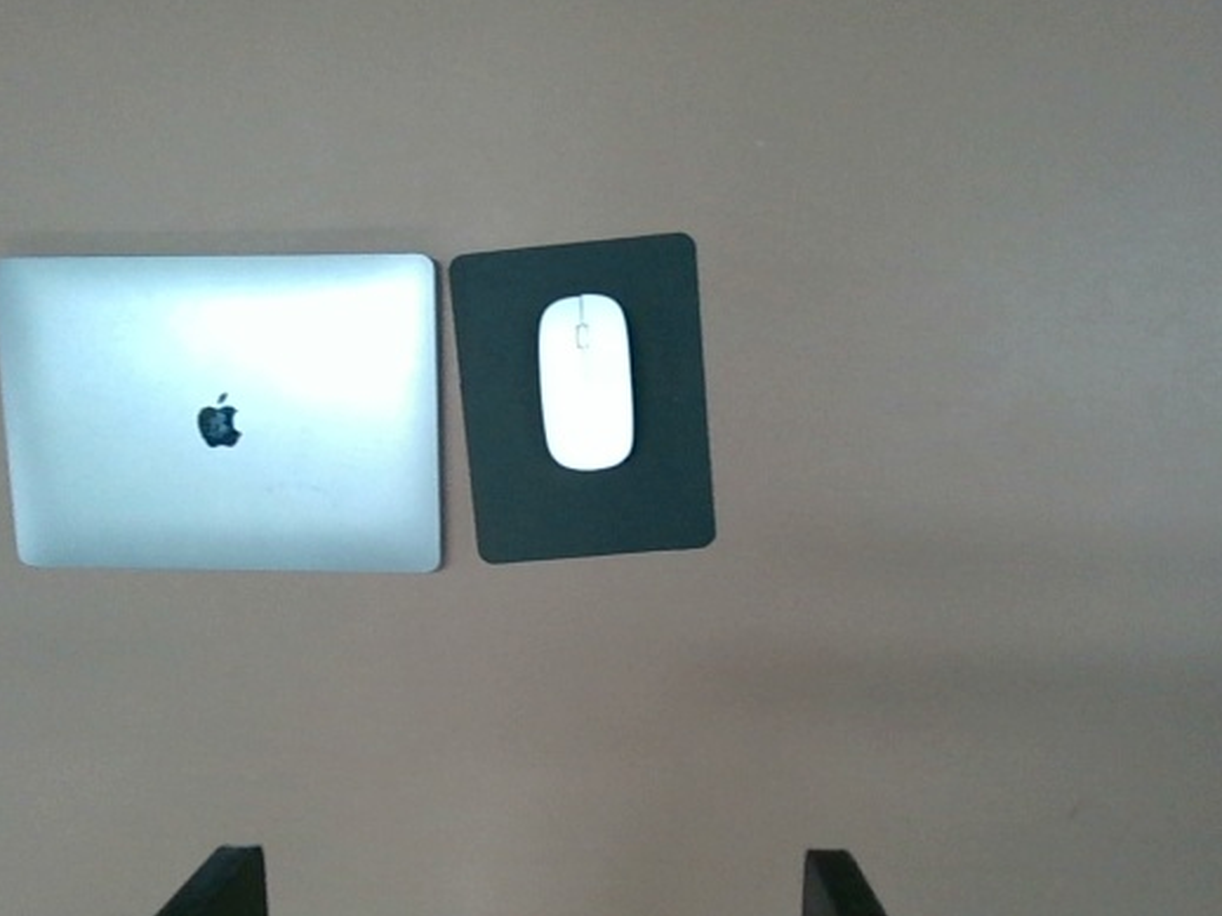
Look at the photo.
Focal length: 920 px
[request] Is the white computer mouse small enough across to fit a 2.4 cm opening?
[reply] no
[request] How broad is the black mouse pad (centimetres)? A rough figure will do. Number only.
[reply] 16
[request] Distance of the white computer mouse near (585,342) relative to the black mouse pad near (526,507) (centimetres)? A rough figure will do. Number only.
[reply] 12
